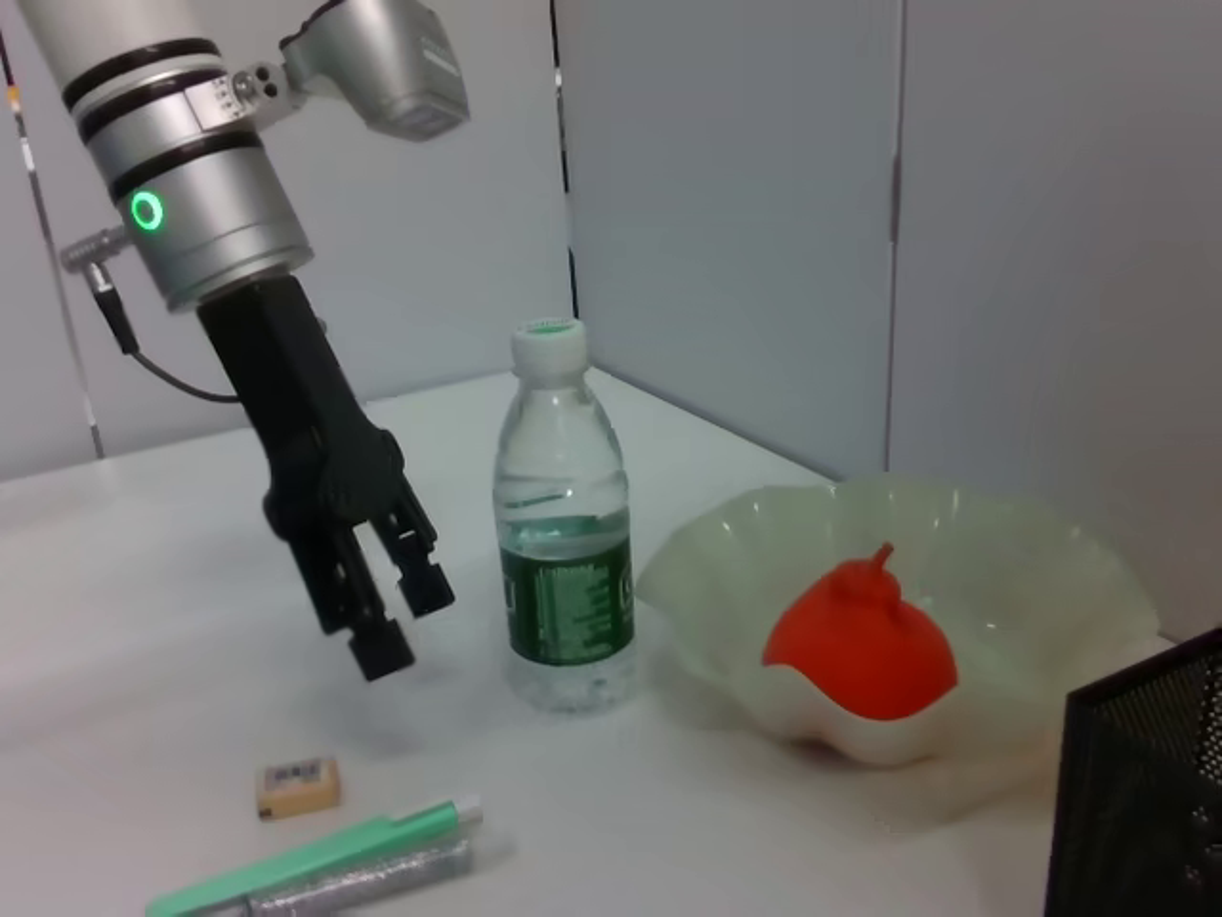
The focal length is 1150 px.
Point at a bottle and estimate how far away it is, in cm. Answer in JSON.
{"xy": [562, 482], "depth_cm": 49.1}
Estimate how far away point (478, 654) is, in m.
0.585
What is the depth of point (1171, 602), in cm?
55.8
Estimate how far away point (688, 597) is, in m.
0.548
